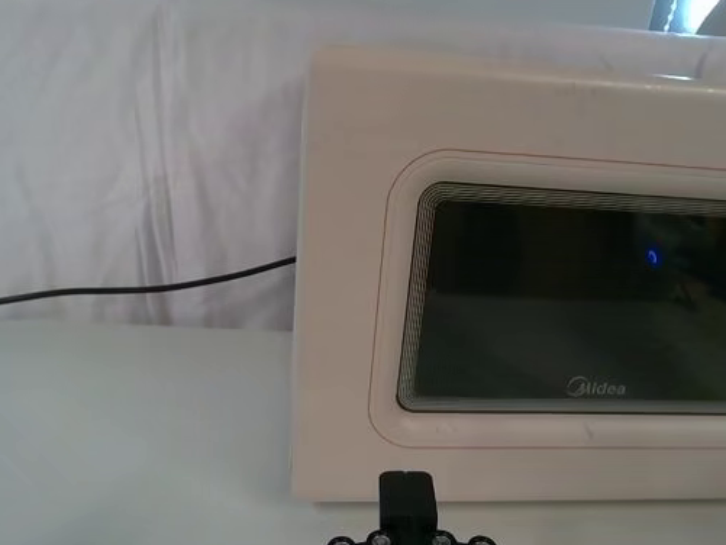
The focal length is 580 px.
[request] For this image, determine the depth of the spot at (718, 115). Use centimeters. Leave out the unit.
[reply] 25.9
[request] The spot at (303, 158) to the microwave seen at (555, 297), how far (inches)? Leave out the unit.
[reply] 5.8
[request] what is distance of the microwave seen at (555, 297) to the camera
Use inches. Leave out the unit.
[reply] 11.6
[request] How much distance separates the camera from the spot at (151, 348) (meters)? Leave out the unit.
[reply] 0.517
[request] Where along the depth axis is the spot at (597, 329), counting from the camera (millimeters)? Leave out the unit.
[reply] 304
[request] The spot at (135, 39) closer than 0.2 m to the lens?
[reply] No
